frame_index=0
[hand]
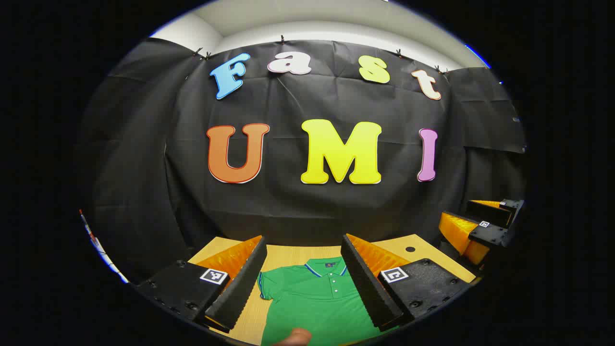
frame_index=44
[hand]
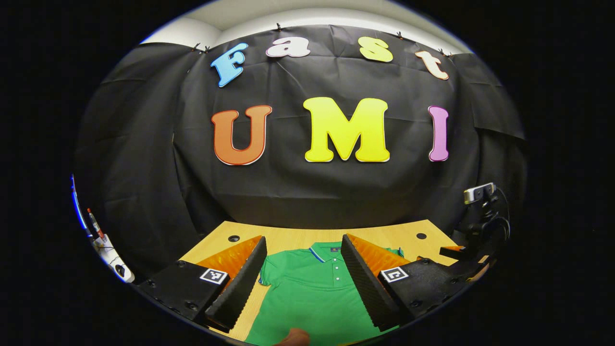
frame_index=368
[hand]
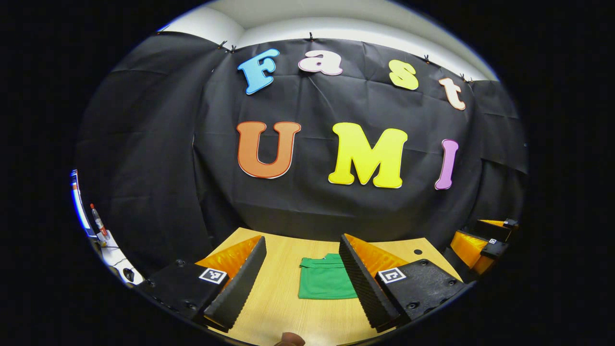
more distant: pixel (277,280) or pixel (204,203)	pixel (204,203)
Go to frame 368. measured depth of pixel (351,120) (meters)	0.639
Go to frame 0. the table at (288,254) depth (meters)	0.611
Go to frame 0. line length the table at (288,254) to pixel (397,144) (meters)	0.801
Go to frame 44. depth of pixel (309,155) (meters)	0.631
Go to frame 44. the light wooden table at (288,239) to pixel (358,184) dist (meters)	0.405
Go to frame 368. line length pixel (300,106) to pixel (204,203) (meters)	0.770
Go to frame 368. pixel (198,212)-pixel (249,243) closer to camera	pixel (249,243)
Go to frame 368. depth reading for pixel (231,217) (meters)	0.759
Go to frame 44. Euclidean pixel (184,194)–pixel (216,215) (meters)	0.229
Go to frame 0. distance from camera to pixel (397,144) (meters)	0.668
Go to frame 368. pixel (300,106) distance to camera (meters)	0.656
